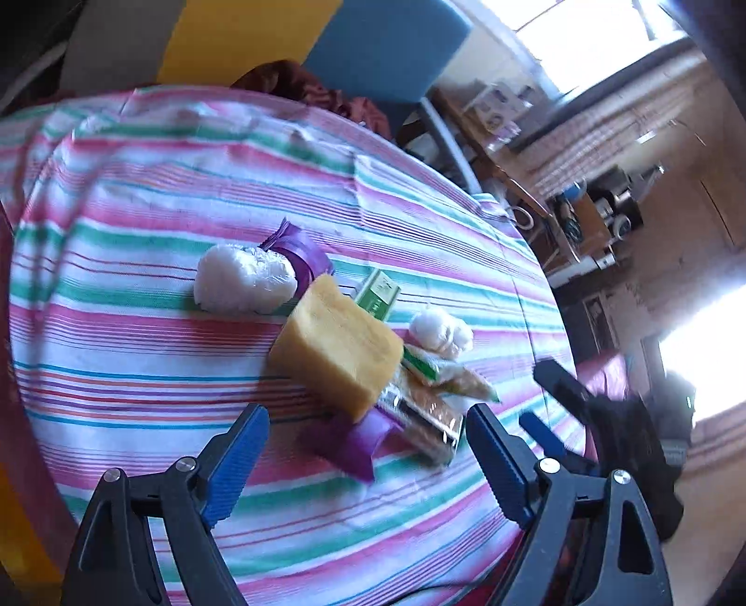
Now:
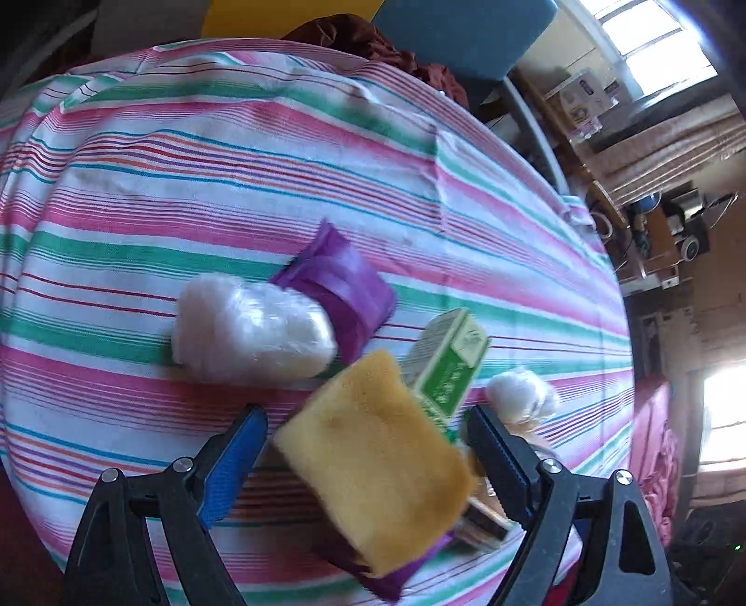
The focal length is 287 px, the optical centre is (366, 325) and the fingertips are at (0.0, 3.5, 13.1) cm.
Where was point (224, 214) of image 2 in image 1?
[217, 218]
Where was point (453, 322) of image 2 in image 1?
[370, 276]
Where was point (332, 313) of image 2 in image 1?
[294, 265]
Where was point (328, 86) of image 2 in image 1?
[277, 130]
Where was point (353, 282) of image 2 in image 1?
[305, 250]
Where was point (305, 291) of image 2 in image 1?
[278, 252]
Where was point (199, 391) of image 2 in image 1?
[210, 324]
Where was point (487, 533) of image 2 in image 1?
[436, 435]
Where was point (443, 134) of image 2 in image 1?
[360, 157]
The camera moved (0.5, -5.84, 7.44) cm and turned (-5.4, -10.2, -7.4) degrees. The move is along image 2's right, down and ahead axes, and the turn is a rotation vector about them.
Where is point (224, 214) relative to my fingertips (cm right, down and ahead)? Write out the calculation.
Same point in image 1: (217, 218)
Lens distortion: too large to triangulate
Depth ≈ 13.1 cm
Right of the camera ≈ -7.5 cm
Down from the camera ≈ -5.9 cm
Offset = (right, down, depth) − fingertips = (-7.5, -5.9, 13.1) − (0.0, 3.5, 13.1) = (-7.5, -9.4, 0.0) cm
If I closed now, would that point be between the fingertips? no
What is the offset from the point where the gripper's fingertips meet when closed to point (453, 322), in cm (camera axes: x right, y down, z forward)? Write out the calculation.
Same point in image 1: (370, 276)
Lens distortion: small
Without the rotation = (370, 276) rotated by (5.4, 10.2, 7.4) degrees = (431, 251)
Shift in y = 251 − 322 = -71 px
Pixels from centre = 251 − 325 = -74 px
Depth = (focal length × move down − pixels from centre × move ahead) / shift = (287 × (-5.84) − (-74) × 7.44) / (-71) = (-1676.08 − (-550.56)) / (-71) = -1125.52 / (-71) = 15.9 cm
Right of the camera ≈ 5.0 cm
Down from the camera ≈ -0.2 cm
Offset = (right, down, depth) − fingertips = (5.0, -0.2, 15.9) − (0.0, 3.5, 13.1) = (5.0, -3.7, 2.8) cm
If I closed now, would that point be between the fingertips? no
